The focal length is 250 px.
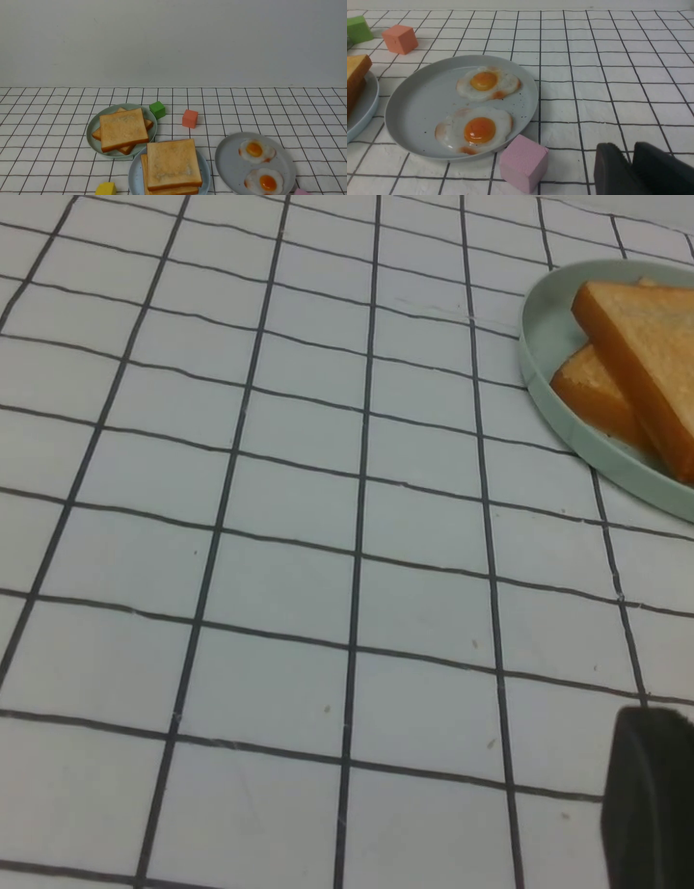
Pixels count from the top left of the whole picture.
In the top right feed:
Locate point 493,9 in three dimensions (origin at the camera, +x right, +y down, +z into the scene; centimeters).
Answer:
(-7.0, -20.1, 53.7)

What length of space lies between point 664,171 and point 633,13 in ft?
1.655

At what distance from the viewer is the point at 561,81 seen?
0.355 meters

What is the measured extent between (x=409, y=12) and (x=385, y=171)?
0.402m

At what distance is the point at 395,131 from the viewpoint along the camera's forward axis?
28.2 centimetres

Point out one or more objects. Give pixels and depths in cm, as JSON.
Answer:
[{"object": "grey plate", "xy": [420, 103], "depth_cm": 32.6}, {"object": "pink block", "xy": [523, 162], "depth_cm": 22.2}]

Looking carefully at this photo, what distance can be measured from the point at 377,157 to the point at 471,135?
103 millimetres

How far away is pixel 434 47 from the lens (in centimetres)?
43.1

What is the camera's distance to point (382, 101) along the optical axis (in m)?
0.335

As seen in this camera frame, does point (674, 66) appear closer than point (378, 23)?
Yes

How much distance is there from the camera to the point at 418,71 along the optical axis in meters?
0.348

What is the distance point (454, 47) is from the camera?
43.0 cm

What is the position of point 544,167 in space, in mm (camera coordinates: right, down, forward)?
(18, 62, 236)

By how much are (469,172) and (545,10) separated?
0.400 meters

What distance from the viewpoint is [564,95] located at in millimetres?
334

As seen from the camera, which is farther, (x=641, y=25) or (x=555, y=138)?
(x=641, y=25)

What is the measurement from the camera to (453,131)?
283mm

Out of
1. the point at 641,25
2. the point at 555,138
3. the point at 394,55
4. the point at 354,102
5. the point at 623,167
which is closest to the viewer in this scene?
the point at 623,167
